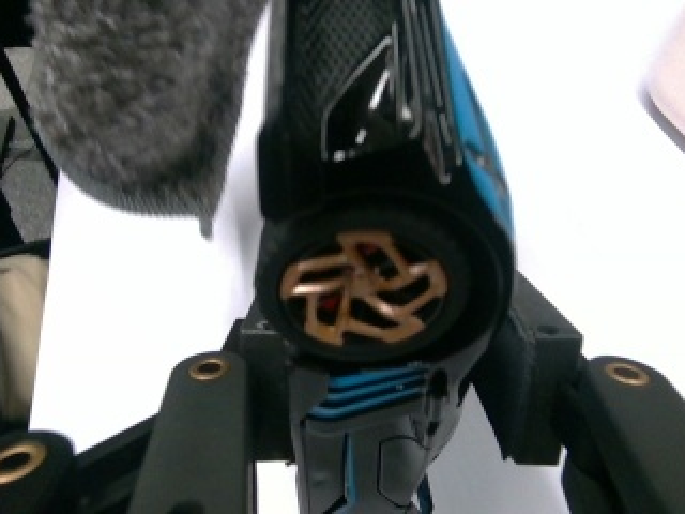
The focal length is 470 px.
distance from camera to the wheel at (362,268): 6cm.
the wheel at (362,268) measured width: 3cm.
